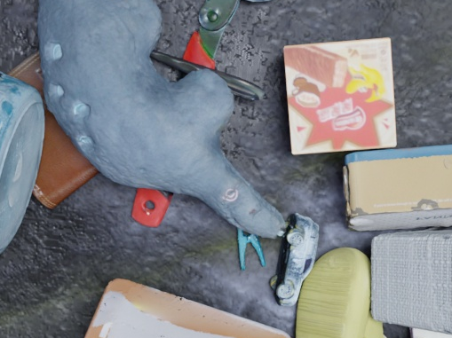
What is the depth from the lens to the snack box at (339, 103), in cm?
73.2
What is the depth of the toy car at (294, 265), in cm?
77.7
